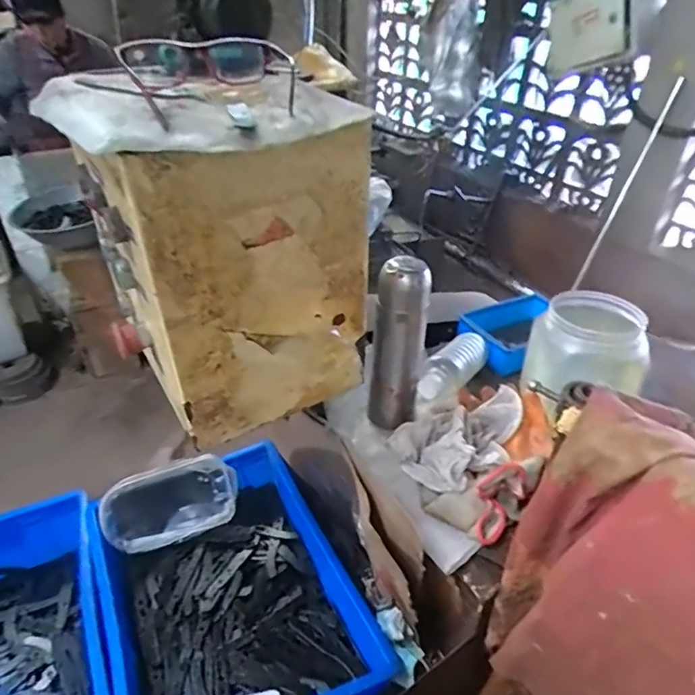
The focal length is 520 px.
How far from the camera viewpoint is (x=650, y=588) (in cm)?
39.3

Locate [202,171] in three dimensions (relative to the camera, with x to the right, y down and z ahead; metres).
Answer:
(-0.107, -0.129, 0.382)

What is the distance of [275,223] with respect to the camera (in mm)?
425

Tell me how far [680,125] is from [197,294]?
2405 mm

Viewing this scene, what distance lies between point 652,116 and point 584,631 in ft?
7.82

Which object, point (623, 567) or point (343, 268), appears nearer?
point (623, 567)

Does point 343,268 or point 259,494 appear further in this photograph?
point 259,494

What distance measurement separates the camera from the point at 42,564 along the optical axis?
2.771 feet

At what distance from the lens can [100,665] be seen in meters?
0.66

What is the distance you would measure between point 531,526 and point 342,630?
1.112 ft

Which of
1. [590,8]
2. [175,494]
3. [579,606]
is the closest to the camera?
[579,606]

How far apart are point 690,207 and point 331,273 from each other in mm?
2349

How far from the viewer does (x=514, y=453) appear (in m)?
0.61

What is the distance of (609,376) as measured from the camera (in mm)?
685

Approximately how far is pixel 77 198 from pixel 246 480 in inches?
61.30

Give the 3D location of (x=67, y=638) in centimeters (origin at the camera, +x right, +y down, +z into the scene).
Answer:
(-39.0, 40.5, 72.5)

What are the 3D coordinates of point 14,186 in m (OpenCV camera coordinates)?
(-1.342, -0.648, 2.101)

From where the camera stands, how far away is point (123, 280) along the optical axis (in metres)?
0.51

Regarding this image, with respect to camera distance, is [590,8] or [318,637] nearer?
[318,637]

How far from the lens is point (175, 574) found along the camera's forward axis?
0.78m

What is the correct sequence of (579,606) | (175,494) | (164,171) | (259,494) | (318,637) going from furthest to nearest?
(259,494) > (175,494) > (318,637) > (579,606) > (164,171)

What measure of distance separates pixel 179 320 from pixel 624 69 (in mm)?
2581

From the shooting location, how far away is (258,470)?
2.901 feet
